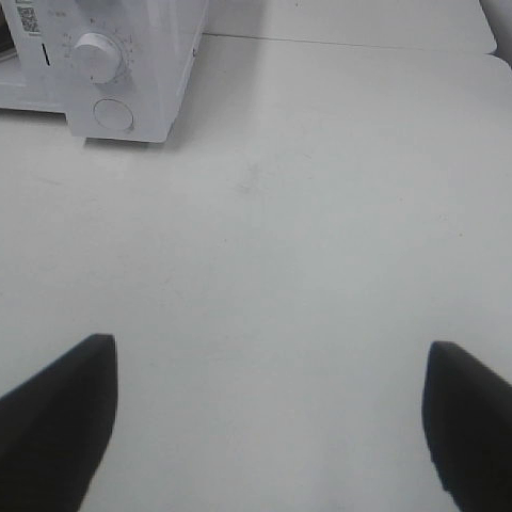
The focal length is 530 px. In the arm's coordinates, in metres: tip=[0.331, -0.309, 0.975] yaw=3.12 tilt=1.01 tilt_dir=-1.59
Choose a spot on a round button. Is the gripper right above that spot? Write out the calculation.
Round button: at (112, 114)
Where the gripper would land: below the image
Offset right in the image: about -0.145 m
Offset up in the image: about 0.342 m
Image right, in the arm's axes = (cos(yaw), sin(yaw)) = (cos(3.12), sin(3.12)) = (-1.000, 0.022)
Image up, in the arm's axes = (-sin(yaw), cos(yaw)) = (-0.022, -1.000)
Move = offset right * image right + offset up * image up = -0.145 * (-1.000, 0.022) + 0.342 * (-0.022, -1.000) = (0.137, -0.345) m
New position = tip + move = (0.331, -0.309) + (0.137, -0.345) = (0.468, -0.654) m
Length of the move = sqrt(0.137^2 + (-0.345)^2) = 0.371 m
Lined up (within 0.02 m)? 0.371 >= 0.02, so no
